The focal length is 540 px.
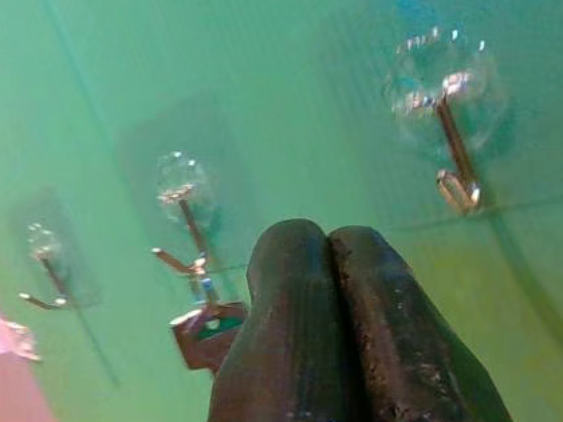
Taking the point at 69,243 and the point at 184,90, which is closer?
the point at 184,90

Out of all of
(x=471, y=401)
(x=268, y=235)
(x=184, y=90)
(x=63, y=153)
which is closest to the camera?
(x=471, y=401)

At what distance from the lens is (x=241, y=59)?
0.150m

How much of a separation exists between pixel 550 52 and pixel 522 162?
0.077ft

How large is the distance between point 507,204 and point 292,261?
0.068 meters

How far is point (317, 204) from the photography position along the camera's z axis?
15.4cm

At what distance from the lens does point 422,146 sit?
130 mm

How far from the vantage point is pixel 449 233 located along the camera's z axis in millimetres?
135

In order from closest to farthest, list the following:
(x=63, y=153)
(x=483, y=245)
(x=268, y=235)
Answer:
(x=268, y=235)
(x=483, y=245)
(x=63, y=153)

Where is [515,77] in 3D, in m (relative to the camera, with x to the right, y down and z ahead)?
(0.049, -0.028, 0.112)

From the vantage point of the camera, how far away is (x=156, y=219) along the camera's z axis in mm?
197

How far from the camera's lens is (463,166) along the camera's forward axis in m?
0.126

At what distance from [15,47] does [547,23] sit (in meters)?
0.191

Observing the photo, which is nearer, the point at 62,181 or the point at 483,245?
the point at 483,245

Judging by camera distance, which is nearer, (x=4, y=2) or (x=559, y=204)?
(x=559, y=204)

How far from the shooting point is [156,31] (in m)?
0.165

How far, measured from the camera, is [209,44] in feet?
0.508

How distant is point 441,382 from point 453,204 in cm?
7.8

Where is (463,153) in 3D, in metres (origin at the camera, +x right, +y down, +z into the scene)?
(0.042, -0.013, 0.125)

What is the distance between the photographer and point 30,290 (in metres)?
0.290

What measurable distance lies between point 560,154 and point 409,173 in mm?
34

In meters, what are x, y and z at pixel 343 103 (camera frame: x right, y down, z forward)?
(0.016, -0.027, 0.138)
